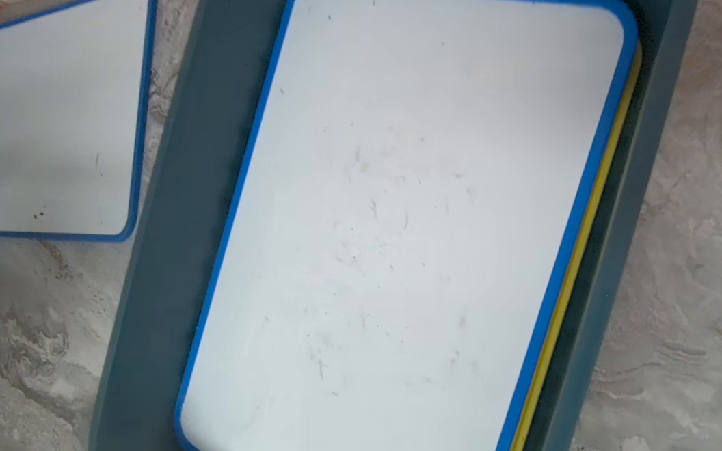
Roughly how much farther back than point (x=250, y=89) is point (x=132, y=43)?

128 millimetres

What's the depth to the blue-framed whiteboard @ (x=395, y=239)?

249 millimetres

Distance, point (x=692, y=111) to the blue-framed whiteboard @ (x=395, y=239)?

158 millimetres

What's the z-distance of point (x=209, y=158) from the camera?

309 millimetres

